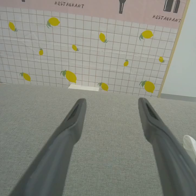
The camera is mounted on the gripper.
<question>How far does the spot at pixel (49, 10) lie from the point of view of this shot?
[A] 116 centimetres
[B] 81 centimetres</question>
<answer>[B] 81 centimetres</answer>
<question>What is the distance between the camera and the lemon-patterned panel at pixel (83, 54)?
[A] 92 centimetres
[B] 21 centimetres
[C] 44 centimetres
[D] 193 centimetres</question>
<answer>[A] 92 centimetres</answer>
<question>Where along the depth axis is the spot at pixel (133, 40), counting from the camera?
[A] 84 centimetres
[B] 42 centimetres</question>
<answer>[A] 84 centimetres</answer>
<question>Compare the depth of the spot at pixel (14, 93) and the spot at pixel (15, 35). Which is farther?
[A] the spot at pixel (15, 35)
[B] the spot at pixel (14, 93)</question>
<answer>[A] the spot at pixel (15, 35)</answer>
